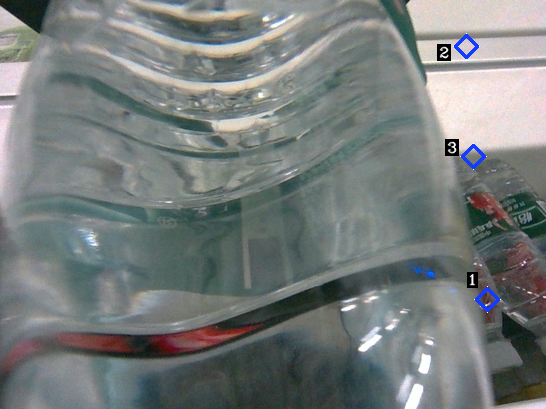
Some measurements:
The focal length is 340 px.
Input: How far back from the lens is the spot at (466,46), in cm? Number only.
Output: 32.3
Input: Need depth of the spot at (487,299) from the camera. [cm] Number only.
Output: 29.0
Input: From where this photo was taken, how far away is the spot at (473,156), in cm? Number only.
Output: 41.8
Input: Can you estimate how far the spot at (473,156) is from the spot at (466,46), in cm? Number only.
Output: 14.9
